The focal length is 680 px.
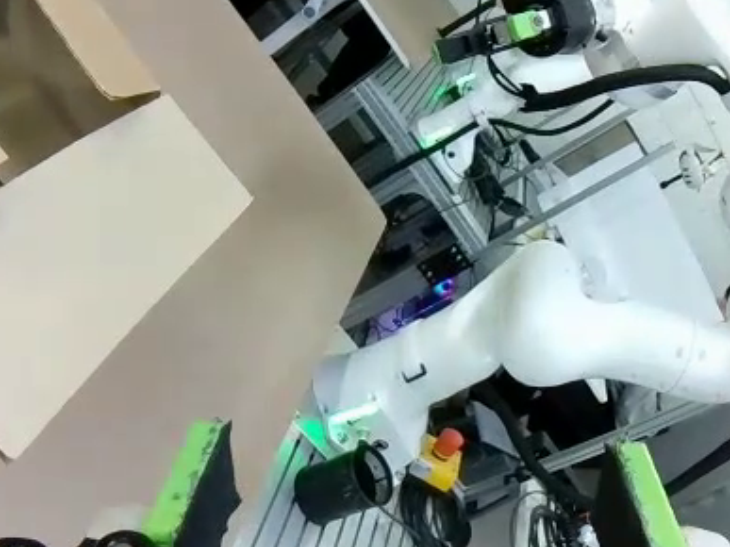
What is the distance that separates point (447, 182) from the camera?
1.93 metres

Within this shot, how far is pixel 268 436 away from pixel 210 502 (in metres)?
0.54

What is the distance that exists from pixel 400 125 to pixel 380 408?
3.751ft

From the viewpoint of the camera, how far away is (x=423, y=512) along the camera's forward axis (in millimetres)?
1020

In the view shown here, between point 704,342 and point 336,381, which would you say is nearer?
point 704,342

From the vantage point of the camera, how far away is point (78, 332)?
384 millimetres

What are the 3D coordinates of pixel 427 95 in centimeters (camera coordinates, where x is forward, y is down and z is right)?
(218.2, -58.3, 20.3)

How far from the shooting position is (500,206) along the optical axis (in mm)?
2206

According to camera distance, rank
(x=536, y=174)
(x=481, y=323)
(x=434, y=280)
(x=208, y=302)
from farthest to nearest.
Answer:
(x=536, y=174), (x=434, y=280), (x=481, y=323), (x=208, y=302)

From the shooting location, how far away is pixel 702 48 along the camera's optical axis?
2.155 feet

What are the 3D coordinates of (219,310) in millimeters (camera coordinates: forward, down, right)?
(672, 37, -145)

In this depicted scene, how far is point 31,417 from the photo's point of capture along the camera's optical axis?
0.33 m

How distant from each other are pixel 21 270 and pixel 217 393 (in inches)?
11.06

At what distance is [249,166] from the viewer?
833 millimetres

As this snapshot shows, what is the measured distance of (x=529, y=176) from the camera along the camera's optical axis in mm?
2524

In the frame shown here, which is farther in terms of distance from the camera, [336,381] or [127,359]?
[336,381]

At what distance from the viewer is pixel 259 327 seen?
0.71 metres

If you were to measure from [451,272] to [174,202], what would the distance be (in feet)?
4.91

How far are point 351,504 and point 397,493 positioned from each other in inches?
7.51

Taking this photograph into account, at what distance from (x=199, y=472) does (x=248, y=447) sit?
51.4cm

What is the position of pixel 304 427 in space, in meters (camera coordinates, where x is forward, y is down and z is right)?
(0.915, 0.209, -0.082)

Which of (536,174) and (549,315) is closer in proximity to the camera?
(549,315)

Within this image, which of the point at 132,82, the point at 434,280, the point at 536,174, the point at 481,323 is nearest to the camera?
the point at 132,82
